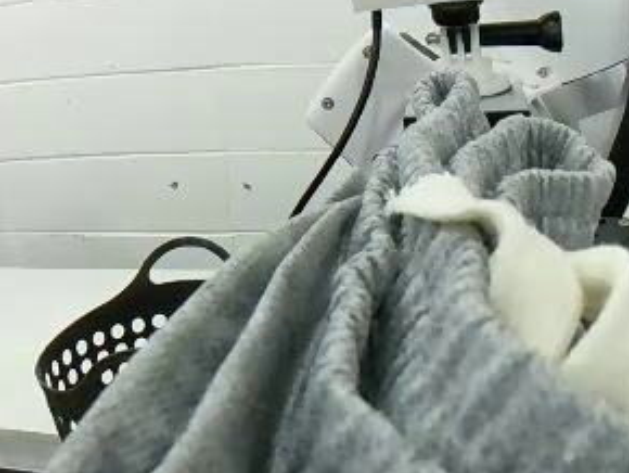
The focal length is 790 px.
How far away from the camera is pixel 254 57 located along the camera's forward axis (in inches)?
67.20

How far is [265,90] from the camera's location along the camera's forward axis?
5.645ft

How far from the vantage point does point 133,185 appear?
1.800 m

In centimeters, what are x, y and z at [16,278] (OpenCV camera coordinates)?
(-55.8, 7.3, 139.6)

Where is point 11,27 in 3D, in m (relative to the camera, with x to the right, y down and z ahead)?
(-0.715, -0.516, 1.747)

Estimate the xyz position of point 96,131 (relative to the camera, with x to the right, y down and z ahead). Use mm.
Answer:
(-507, -253, 1782)

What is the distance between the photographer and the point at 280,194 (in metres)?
1.765

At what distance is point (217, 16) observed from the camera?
1.696m

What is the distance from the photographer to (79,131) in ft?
5.860

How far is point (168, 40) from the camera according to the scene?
1717 millimetres

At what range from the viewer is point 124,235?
1.831 meters

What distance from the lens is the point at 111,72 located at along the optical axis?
1.748m
